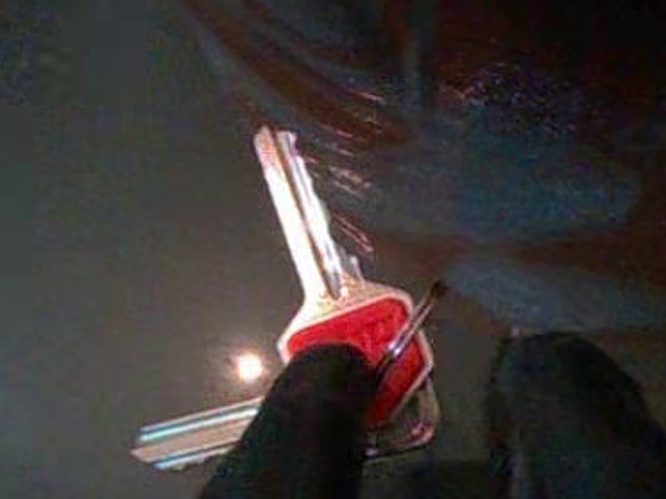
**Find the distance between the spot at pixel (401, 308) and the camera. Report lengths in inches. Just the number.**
4.6

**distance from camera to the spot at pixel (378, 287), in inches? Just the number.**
4.8

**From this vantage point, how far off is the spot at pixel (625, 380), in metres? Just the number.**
0.082

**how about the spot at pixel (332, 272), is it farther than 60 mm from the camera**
yep

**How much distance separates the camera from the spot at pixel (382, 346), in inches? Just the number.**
4.4

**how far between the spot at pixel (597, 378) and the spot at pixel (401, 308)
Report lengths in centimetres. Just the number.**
4.2

